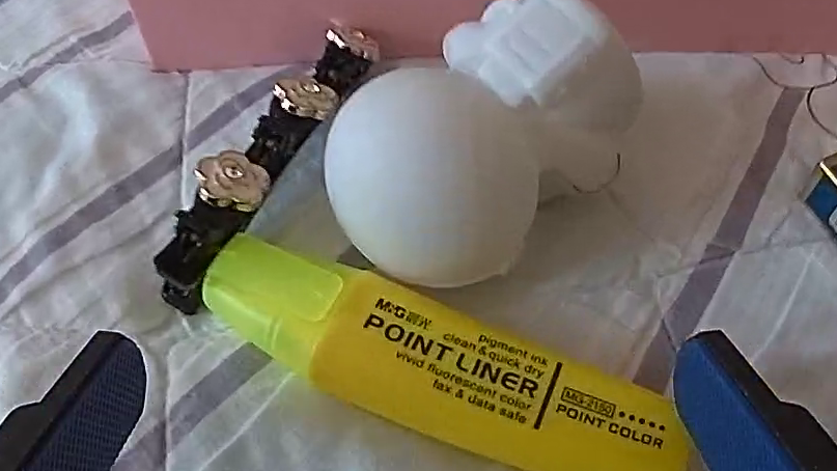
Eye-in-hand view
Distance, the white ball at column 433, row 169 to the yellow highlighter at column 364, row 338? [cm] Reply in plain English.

It's about 3.4 centimeters.

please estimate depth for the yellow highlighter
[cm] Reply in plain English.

It's about 11.5 centimeters away.

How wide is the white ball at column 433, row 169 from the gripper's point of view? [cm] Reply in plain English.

Maybe 4.2 centimeters.

